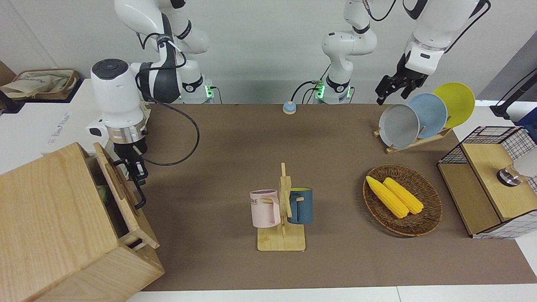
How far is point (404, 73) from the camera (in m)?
0.683
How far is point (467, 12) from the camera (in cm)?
53.2
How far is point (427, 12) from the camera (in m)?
0.571
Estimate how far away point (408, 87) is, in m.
0.780
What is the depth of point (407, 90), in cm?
78.6
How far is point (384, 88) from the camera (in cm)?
71.8
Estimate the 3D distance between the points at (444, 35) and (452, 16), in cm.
4.2
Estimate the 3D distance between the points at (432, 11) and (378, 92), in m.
0.232
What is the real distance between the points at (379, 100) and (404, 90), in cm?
10.0
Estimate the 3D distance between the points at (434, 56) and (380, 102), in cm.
19.6
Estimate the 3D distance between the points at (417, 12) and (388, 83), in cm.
17.3
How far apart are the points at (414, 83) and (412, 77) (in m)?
0.071
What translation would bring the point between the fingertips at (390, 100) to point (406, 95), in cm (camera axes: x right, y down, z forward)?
4.5, -1.4, -0.6
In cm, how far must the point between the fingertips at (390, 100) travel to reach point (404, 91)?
4.9
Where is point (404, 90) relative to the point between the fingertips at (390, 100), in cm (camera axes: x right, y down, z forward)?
3.9, -3.0, -0.5
